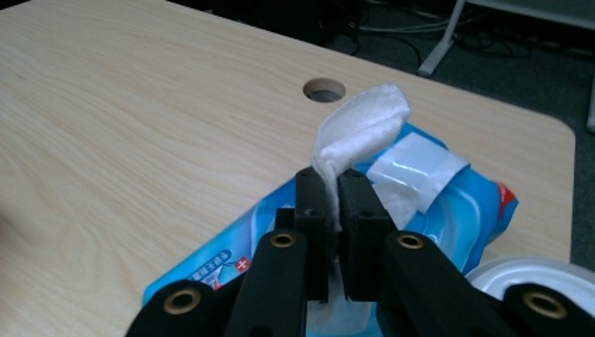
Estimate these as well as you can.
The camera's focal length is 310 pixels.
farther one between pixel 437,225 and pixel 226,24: pixel 226,24
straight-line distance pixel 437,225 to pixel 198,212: 17.6 cm
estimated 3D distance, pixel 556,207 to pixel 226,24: 46.6 cm
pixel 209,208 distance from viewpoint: 24.9 cm
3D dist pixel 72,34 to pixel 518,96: 181.1 cm
